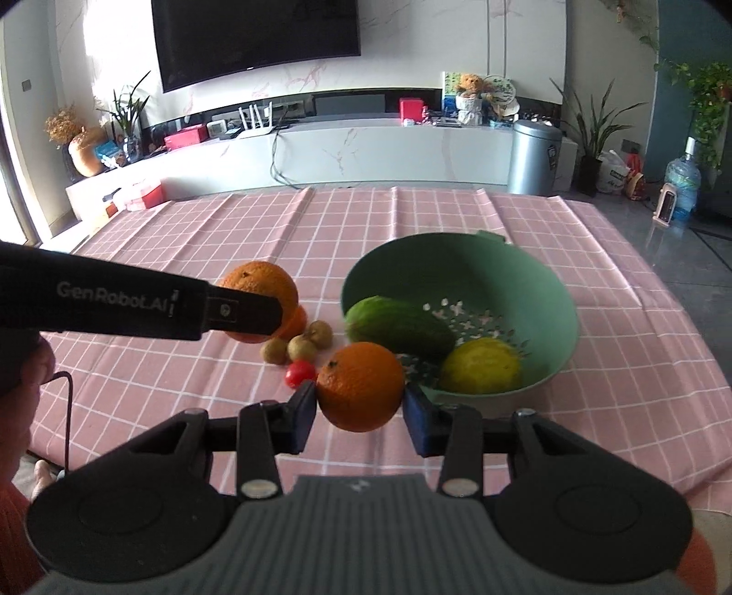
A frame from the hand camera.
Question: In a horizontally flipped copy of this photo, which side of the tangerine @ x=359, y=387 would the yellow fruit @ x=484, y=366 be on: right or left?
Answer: left

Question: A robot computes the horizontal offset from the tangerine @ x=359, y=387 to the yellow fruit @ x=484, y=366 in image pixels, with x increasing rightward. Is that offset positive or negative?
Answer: positive

